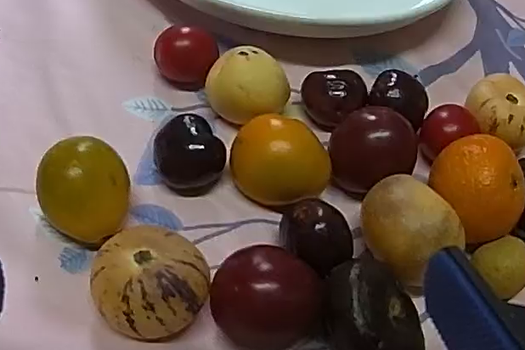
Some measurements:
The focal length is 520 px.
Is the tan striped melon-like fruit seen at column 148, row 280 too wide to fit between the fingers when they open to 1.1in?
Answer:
yes
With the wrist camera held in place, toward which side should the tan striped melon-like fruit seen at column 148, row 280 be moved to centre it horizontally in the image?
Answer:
right
